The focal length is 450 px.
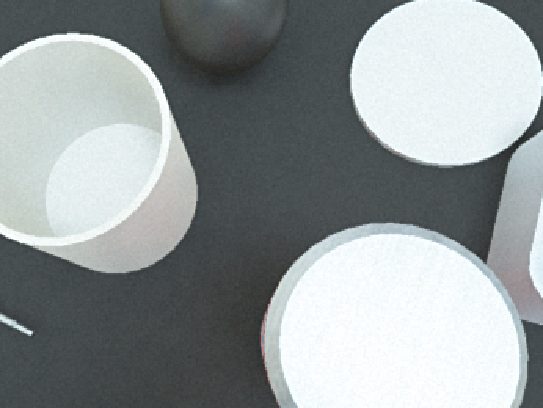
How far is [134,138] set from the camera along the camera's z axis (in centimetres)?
25.7

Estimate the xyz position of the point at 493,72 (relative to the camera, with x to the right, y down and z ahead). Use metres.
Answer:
(0.116, -0.068, 0.273)

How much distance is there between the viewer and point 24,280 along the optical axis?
235 mm

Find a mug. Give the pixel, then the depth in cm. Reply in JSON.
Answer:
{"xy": [74, 153], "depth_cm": 25.3}

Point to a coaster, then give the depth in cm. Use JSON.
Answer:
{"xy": [446, 82], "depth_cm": 27.1}

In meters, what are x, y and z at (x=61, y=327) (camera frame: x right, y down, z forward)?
(-0.115, 0.067, 0.229)

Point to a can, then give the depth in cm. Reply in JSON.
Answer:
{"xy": [396, 352], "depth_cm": 11.6}

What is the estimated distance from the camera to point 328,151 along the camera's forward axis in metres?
0.262

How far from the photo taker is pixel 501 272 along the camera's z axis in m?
0.230

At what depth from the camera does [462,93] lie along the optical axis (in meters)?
0.270

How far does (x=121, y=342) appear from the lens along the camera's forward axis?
22.8 centimetres

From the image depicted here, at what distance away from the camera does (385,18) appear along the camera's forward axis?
0.281m

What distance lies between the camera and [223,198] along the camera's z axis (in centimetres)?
25.3

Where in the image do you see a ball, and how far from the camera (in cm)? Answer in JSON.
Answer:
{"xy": [225, 0], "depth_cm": 21.6}
